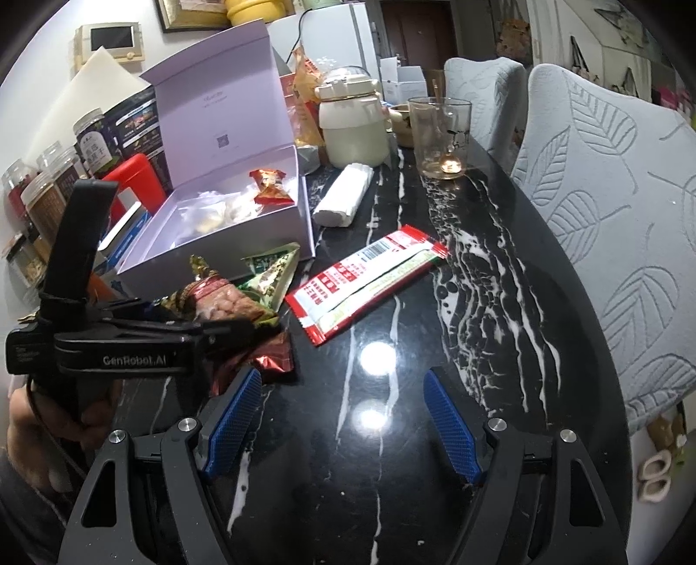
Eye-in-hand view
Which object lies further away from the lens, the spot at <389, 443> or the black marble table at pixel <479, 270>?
the black marble table at pixel <479, 270>
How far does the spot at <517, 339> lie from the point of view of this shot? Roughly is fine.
16cm
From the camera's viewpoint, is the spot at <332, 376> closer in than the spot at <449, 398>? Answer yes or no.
no
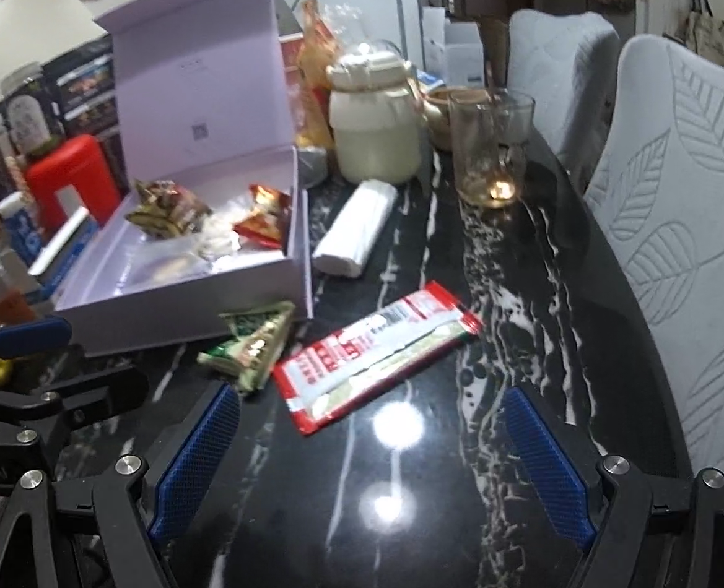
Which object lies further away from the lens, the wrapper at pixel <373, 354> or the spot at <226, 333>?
the spot at <226, 333>
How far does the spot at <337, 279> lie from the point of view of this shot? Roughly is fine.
32cm
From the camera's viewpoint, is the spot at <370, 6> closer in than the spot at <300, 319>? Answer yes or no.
no
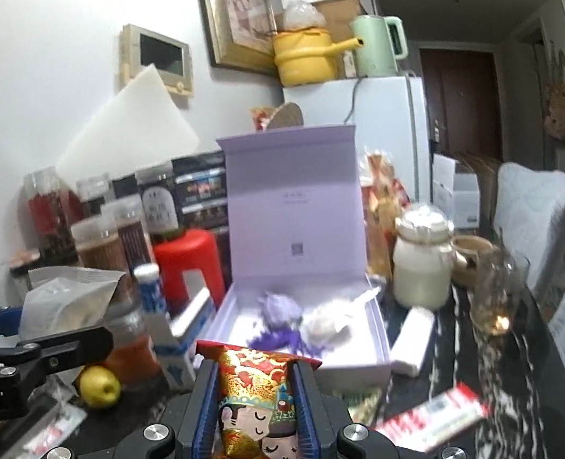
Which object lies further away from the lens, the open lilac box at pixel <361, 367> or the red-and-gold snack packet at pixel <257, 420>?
the open lilac box
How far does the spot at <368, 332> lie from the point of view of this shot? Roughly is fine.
45cm
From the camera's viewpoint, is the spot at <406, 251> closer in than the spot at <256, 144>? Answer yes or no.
yes
